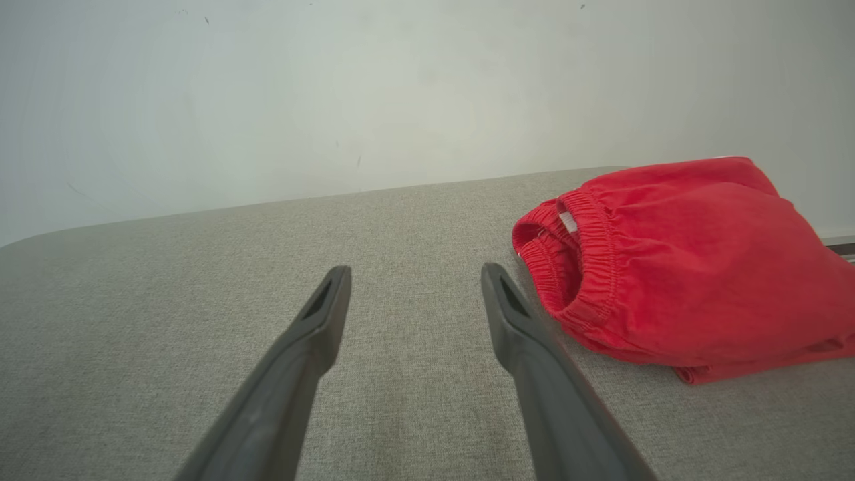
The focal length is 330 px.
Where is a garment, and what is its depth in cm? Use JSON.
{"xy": [693, 281], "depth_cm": 14.9}
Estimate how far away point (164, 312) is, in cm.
24.9
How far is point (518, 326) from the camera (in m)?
0.083
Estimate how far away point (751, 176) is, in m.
0.188
